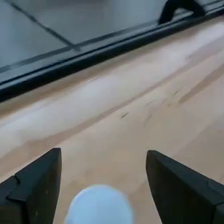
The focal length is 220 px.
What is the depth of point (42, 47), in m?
2.14
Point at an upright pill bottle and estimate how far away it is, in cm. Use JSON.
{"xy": [99, 212], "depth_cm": 12.4}
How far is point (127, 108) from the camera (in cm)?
29.2
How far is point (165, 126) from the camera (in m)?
0.27
